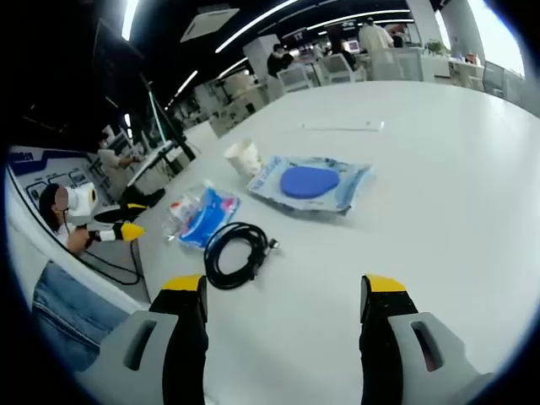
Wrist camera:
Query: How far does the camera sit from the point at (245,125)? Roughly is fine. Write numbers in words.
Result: Eighty-three centimetres
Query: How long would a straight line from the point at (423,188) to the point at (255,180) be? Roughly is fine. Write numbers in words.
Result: Thirty centimetres
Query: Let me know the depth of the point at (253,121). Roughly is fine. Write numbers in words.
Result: Eighty-three centimetres
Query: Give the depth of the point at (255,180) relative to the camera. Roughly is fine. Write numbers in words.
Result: Thirty-five centimetres
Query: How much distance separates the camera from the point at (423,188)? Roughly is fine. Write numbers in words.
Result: Twenty centimetres
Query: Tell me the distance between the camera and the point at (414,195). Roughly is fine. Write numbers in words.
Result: Twenty centimetres
